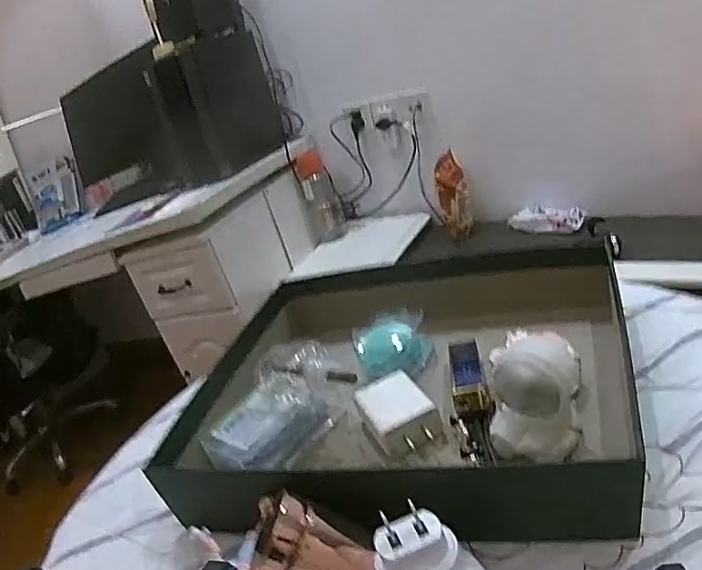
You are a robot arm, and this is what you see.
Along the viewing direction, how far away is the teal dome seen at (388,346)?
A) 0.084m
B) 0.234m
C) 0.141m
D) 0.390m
D
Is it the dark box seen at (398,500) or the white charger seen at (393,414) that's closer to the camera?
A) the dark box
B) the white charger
A
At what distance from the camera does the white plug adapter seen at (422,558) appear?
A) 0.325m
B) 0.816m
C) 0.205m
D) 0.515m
C
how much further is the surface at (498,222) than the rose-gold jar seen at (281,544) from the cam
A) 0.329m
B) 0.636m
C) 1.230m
C
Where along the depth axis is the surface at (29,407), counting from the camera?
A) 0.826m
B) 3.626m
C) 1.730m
C
